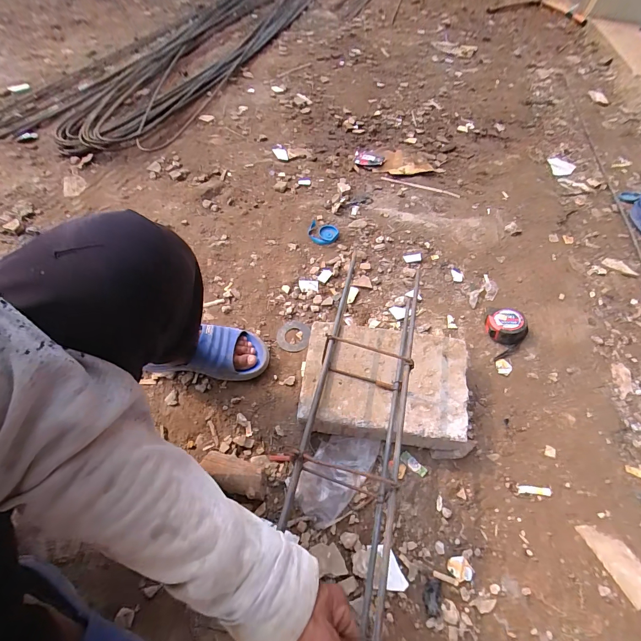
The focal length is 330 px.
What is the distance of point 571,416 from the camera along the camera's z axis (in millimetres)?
634

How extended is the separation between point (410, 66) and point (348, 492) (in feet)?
6.78

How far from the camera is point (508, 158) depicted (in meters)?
1.19

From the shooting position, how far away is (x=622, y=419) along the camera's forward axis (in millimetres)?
639

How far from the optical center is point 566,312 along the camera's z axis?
771 mm

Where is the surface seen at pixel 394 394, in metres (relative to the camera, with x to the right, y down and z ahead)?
(0.126, 0.125, 0.567)

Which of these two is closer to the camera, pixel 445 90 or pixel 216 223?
pixel 216 223

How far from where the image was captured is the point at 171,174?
3.456ft

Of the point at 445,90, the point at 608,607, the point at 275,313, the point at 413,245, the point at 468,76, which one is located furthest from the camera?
the point at 468,76

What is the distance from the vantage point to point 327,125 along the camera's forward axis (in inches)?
52.38

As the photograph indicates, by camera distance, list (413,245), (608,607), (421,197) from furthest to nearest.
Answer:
1. (421,197)
2. (413,245)
3. (608,607)

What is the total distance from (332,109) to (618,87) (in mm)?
1430

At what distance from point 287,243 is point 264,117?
75.6 cm

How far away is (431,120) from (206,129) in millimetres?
904

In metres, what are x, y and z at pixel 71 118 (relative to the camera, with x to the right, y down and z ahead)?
(-0.890, -0.724, 1.195)

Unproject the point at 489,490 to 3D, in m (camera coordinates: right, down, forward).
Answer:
(0.287, 0.289, 0.568)

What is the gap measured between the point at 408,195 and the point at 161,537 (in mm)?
1035

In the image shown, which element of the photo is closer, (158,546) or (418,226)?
(158,546)

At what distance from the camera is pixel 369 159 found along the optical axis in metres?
1.17

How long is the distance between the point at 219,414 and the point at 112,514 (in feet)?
1.20

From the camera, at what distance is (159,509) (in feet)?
0.94

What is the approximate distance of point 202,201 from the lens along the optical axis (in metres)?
0.99

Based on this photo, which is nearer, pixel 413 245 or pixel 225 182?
pixel 413 245
